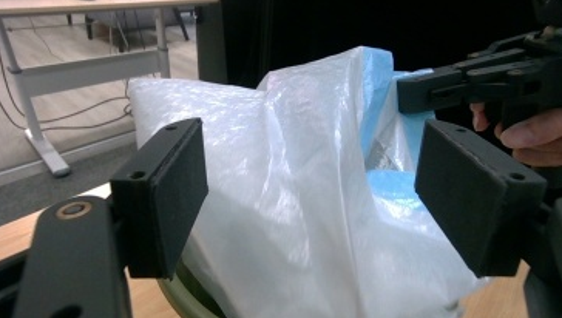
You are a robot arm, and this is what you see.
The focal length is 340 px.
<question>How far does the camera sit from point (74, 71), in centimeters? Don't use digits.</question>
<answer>One hundred seventy-three centimetres.</answer>
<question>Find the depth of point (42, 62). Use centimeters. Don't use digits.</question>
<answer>Two hundred seventy-four centimetres.</answer>
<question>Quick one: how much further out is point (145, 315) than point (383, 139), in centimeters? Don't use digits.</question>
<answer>Fifteen centimetres.</answer>
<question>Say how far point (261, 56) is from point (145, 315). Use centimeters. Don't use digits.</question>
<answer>One hundred fifty-four centimetres.</answer>
